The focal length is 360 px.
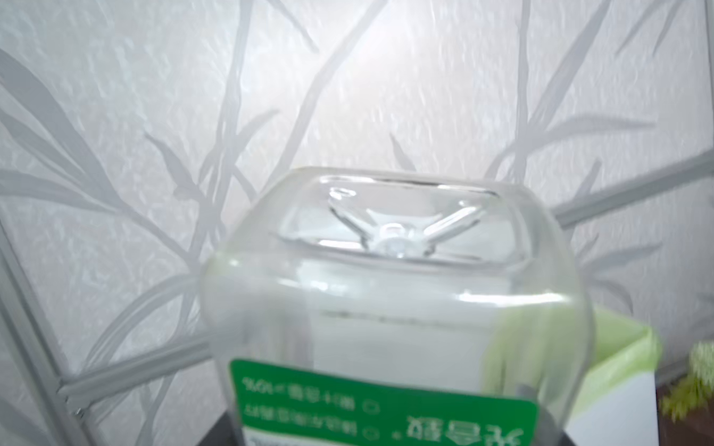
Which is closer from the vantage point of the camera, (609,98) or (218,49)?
(218,49)

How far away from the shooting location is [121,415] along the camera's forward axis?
58.9 cm

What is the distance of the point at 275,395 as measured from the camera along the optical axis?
64mm

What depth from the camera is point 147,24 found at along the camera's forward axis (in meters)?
0.492

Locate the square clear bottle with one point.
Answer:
[390,304]

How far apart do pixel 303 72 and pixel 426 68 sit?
0.194 meters

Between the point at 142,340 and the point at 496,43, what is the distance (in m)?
0.702

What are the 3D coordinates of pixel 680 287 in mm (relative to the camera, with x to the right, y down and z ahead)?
(677, 126, 702)

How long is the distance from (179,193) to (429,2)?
463 mm

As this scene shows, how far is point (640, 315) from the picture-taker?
70.4cm

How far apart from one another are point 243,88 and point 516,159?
0.459 metres

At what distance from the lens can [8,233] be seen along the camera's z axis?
0.521m

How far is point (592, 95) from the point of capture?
1.968 feet

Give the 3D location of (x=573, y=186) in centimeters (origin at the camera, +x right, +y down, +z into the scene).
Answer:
(40.3, -6.5, 62.9)

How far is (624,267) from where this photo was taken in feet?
2.221

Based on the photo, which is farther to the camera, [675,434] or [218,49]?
[675,434]

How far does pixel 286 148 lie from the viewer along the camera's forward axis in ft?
1.807

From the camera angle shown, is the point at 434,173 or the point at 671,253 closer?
the point at 434,173
